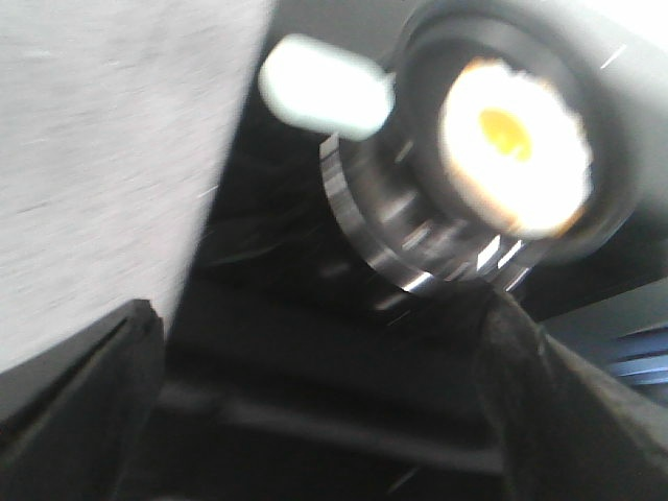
Point to the fried egg. Answer: x=514, y=142
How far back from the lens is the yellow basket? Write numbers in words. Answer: Not in frame.
